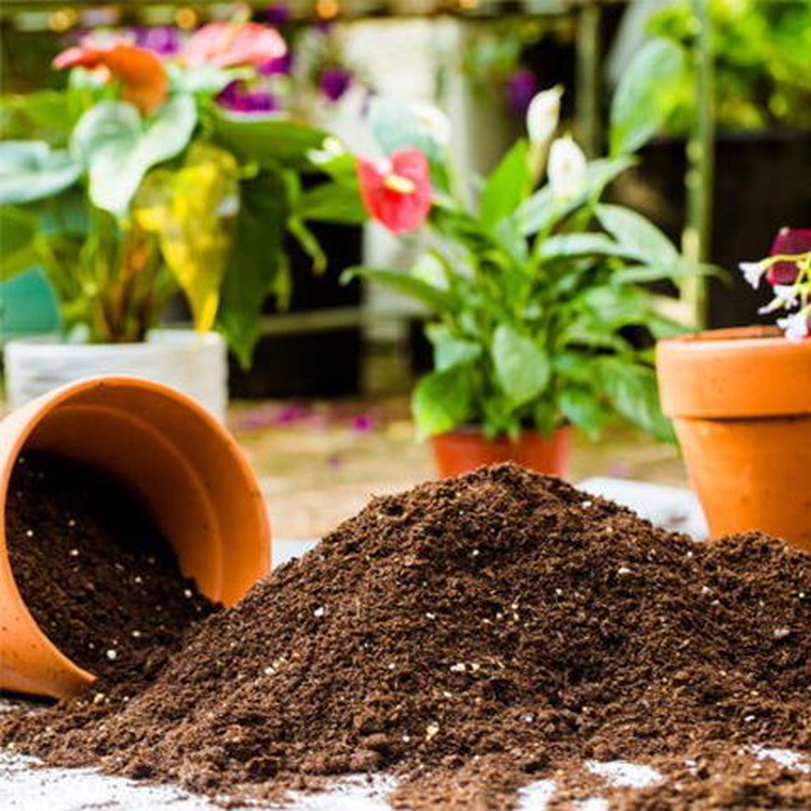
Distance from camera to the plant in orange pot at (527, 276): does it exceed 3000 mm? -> no
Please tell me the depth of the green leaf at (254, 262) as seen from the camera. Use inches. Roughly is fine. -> Roughly 72 in.
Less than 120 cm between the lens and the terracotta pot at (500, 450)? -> no
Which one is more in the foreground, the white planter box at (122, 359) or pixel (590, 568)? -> Should be pixel (590, 568).
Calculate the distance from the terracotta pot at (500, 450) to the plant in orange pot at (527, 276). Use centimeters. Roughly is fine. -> They're about 15 cm apart.
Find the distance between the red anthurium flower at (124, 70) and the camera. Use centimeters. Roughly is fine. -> Around 175 cm.
